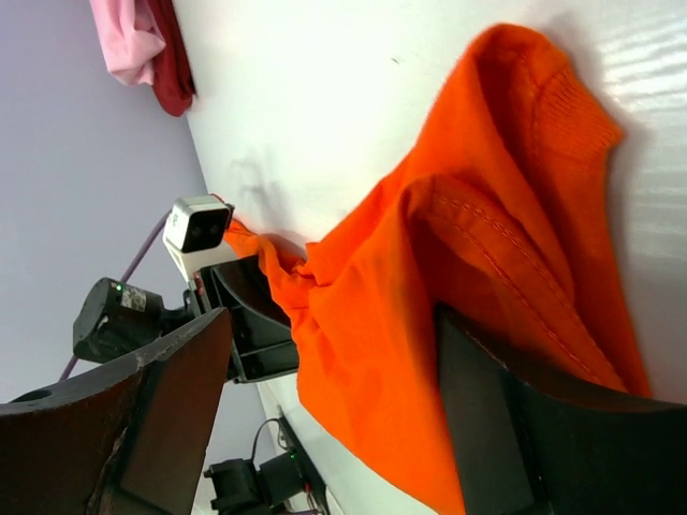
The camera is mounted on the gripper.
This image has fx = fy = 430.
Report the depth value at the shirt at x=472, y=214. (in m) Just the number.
0.111
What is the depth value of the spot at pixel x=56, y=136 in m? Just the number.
0.666
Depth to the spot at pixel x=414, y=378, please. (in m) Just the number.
0.144
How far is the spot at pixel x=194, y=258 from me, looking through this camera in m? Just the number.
0.350
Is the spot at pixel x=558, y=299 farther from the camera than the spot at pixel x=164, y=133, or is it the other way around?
spot at pixel x=164, y=133
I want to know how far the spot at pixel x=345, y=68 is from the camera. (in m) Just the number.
0.194
